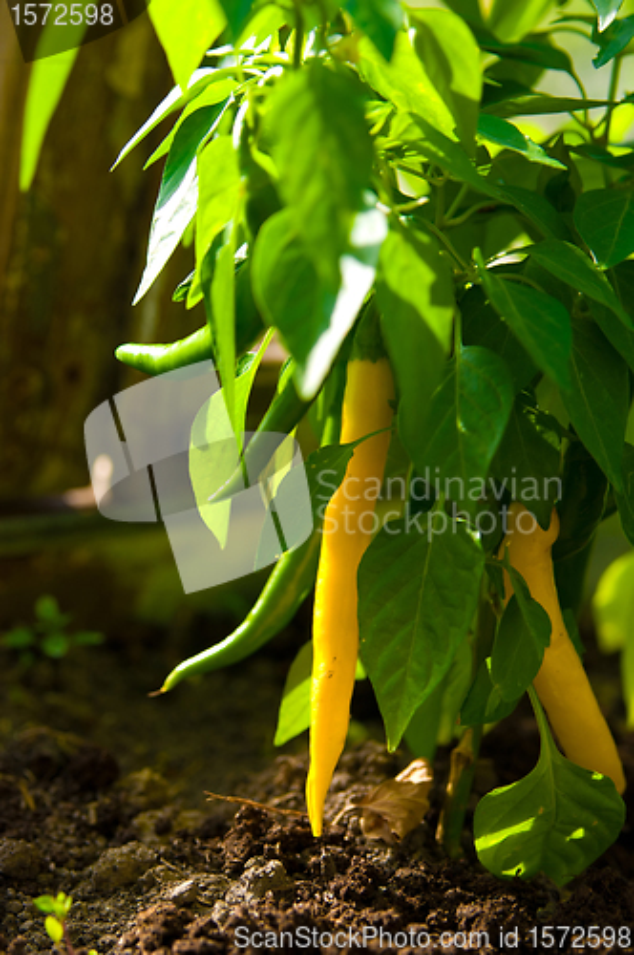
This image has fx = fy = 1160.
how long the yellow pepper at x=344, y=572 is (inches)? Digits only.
6.1
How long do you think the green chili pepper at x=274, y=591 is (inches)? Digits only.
5.2
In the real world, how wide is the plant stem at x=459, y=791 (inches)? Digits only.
0.3
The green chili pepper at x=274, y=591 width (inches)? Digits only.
0.5
